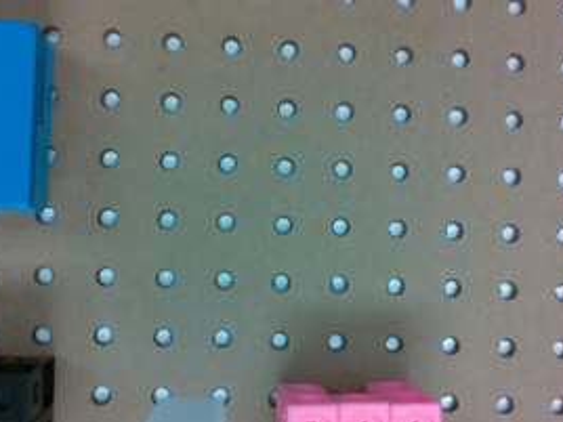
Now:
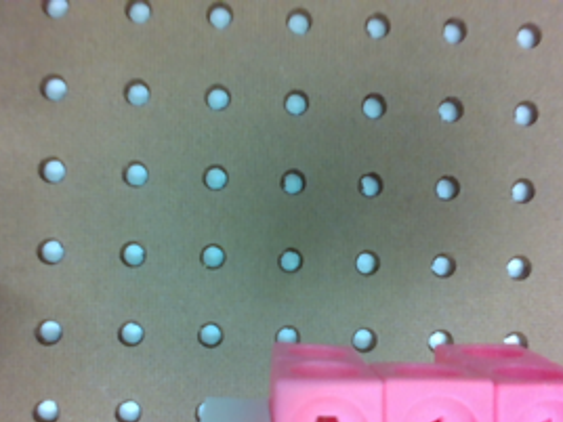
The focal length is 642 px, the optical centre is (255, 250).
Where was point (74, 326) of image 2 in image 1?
[119, 391]
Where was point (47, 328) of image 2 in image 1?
[99, 392]
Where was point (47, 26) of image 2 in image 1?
[103, 173]
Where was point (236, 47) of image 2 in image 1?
[239, 185]
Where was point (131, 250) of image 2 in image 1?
[162, 334]
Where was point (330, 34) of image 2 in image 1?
[309, 175]
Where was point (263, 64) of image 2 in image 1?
[259, 197]
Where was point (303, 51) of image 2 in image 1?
[288, 187]
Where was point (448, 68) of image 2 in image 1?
[396, 198]
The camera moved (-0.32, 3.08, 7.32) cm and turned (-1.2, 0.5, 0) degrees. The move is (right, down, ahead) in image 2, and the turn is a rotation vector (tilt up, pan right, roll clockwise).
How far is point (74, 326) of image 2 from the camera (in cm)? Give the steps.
Match in image 1: (119, 391)
Lens distortion: small
Corrected for the turn = (119, 391) rotated by (1.2, -0.5, 0) degrees = (114, 377)
Disparity in y = 377 - 326 = 51 px
Pixels from centre = 377 - 250 = 127 px
Depth = (focal length × move down - pixels from centre × move ahead) / disparity = (642 × 3.08 - 127 × 7.32) / 51 = (1977.36 - 929.64) / 51 = 1047.72 / 51 = 20.5 cm
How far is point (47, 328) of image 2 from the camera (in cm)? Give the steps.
Match in image 1: (99, 392)
Lens distortion: small
Corrected for the turn = (99, 392) rotated by (1.2, -0.5, 0) degrees = (94, 378)
Disparity in y = 378 - 328 = 50 px
Pixels from centre = 378 - 250 = 128 px
Depth = (focal length × move down - pixels from centre × move ahead) / disparity = (642 × 3.08 - 128 × 7.32) / 50 = (1977.36 - 936.96) / 50 = 1040.4 / 50 = 20.8 cm
